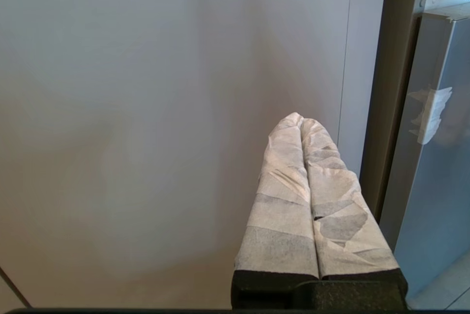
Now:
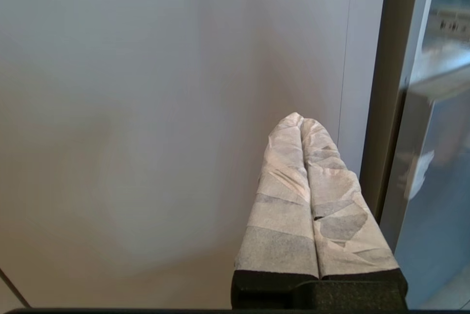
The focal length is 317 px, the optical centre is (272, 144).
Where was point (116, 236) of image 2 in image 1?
[82, 154]
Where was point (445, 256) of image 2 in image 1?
[456, 226]
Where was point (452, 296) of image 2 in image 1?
[462, 274]
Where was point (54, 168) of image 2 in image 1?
out of view
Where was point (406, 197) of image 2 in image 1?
[419, 143]
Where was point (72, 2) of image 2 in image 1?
out of view
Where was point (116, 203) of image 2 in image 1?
[80, 108]
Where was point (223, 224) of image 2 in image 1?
[213, 158]
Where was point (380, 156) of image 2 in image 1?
[391, 99]
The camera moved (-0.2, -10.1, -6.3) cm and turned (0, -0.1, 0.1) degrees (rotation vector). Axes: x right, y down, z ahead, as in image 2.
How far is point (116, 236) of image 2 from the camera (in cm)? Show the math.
Same point in image 1: (82, 154)
Lens distortion: small
Corrected for the turn = (82, 154) rotated by (0, 0.1, -0.1) degrees = (83, 154)
Shift in y = 154 - 236 = -82 px
Pixels from centre = 154 - 144 = 10 px
Depth = (focal length * move down - pixels from centre * move ahead) / shift = (317 * (-10.1) - 10 * (-6.3)) / (-82) = (-3201.7 - (-63)) / (-82) = -3138.7 / (-82) = 38.3 cm
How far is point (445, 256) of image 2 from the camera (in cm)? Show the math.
Same point in image 1: (456, 226)
Lens distortion: small
Corrected for the turn = (456, 226) rotated by (0, 0.1, -0.1) degrees = (457, 226)
Shift in y = 226 - 256 = -30 px
Pixels from centre = 226 - 144 = 82 px
Depth = (focal length * move down - pixels from centre * move ahead) / shift = (317 * (-10.1) - 82 * (-6.3)) / (-30) = (-3201.7 - (-516.6)) / (-30) = -2685.1 / (-30) = 89.5 cm
